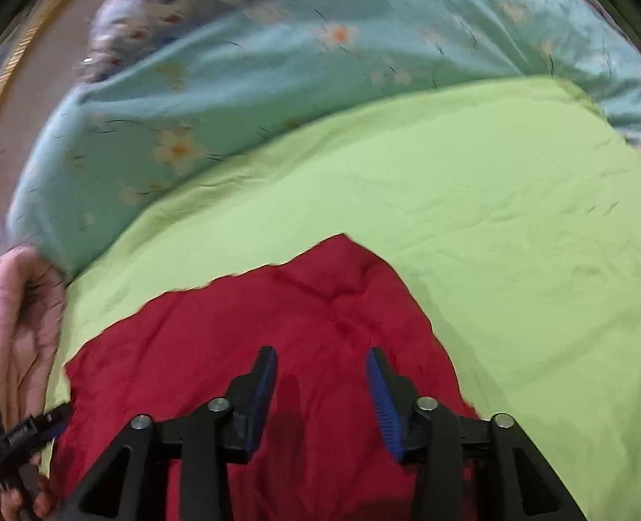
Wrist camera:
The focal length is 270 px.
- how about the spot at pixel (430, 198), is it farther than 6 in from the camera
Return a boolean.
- true
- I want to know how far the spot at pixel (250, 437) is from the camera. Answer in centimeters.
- 6.0 cm
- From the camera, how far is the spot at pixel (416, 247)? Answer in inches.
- 9.4 in
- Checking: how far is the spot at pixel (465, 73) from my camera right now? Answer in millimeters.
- 364 mm
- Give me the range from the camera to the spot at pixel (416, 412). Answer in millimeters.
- 67 mm
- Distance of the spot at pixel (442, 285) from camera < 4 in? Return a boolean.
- false
